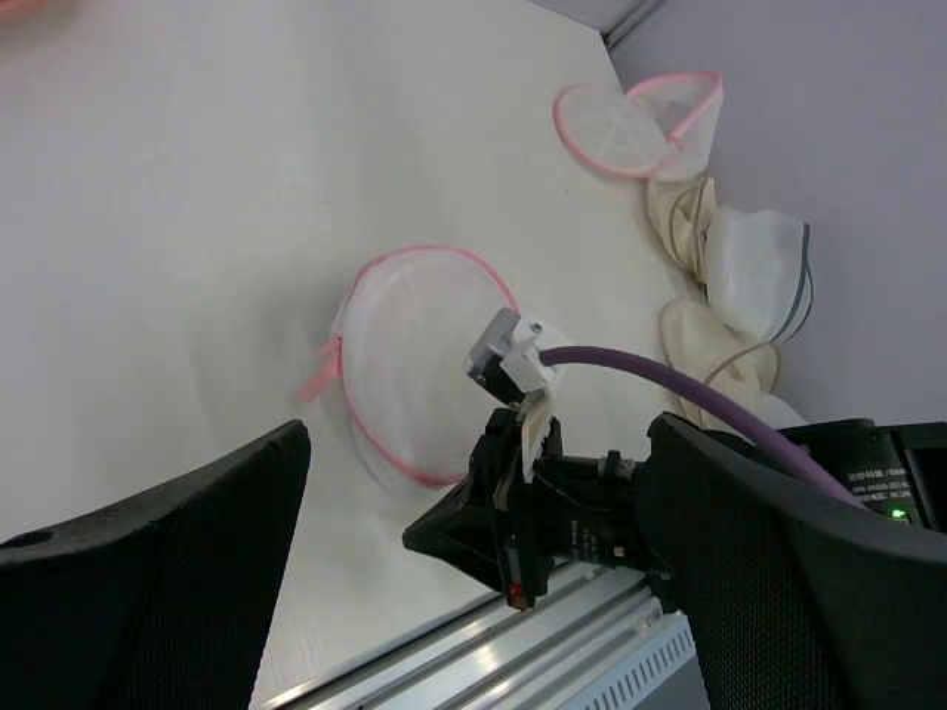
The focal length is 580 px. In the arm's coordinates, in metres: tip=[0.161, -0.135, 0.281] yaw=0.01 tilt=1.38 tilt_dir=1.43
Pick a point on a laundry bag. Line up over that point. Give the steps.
Laundry bag: pixel (419, 303)
Going straight down, the gripper lands at: (212, 549)
Offset right in the picture ≈ 0.083 m
Offset up in the picture ≈ 0.157 m
Picture right, in the arm's axes = (cos(yaw), sin(yaw)) = (cos(0.01), sin(0.01)) = (1.000, 0.010)
Picture up, in the arm's axes = (-sin(yaw), cos(yaw)) = (-0.010, 1.000)
Move = offset right × picture right + offset up × picture up = 0.083 × (1.000, 0.010) + 0.157 × (-0.010, 1.000) = (0.081, 0.158) m
New position = tip + move = (0.161, -0.135) + (0.081, 0.158) = (0.242, 0.023) m
Length of the move = √(0.081² + 0.158²) = 0.178 m
Lined up to begin with (within 0.02 m)? 0.178 ≥ 0.02, so no
